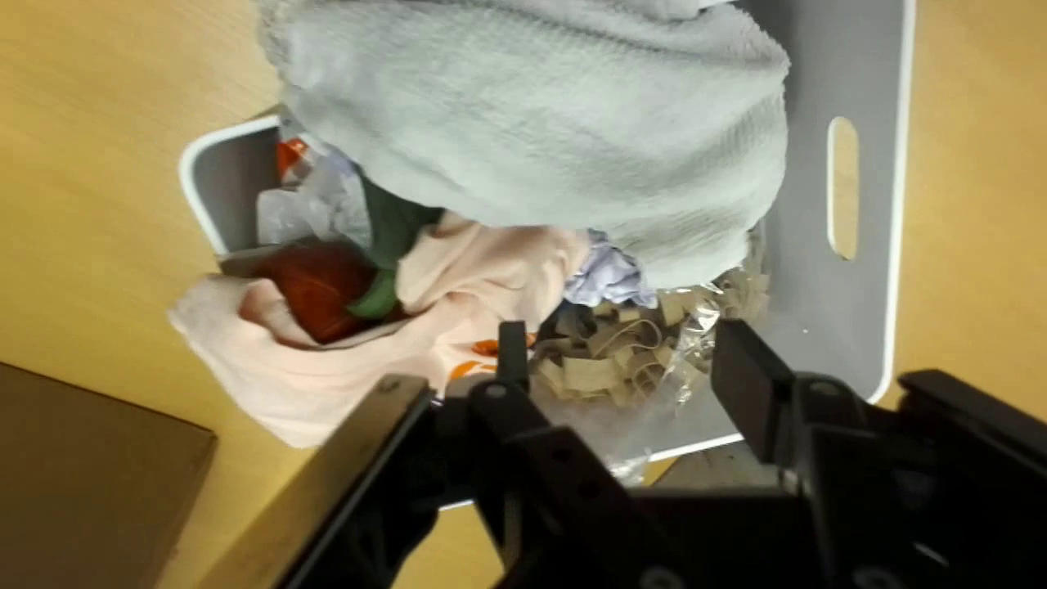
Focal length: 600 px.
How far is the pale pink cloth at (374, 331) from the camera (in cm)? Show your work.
Physical size ~ 18.9 cm
Edges: (213, 374), (570, 280)
Size in the image = sqrt((570 - 213)**2 + (374 - 280)**2) = 369 px
Distance = focal length * physical size / size in the image = 600 * 18.9 / 369 = 30.7 cm
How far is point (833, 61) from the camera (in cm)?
36.6
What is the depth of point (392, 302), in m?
0.292
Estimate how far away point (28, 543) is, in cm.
42.8
